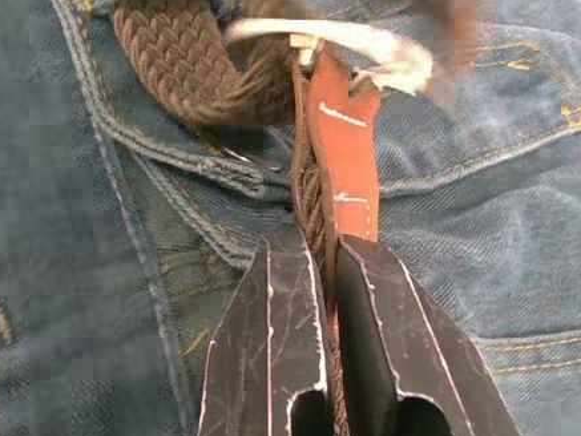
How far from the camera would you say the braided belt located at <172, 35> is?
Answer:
I'd estimate 137 millimetres.
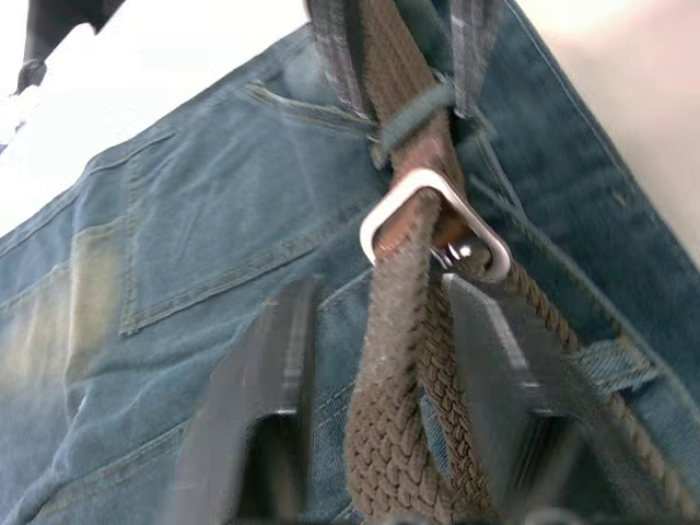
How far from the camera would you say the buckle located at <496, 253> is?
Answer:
I'd estimate 122 millimetres.
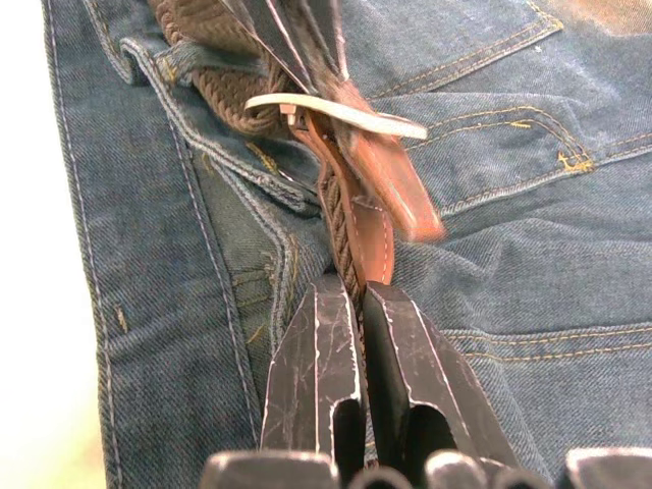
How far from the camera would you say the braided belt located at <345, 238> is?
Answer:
I'd estimate 100 millimetres.
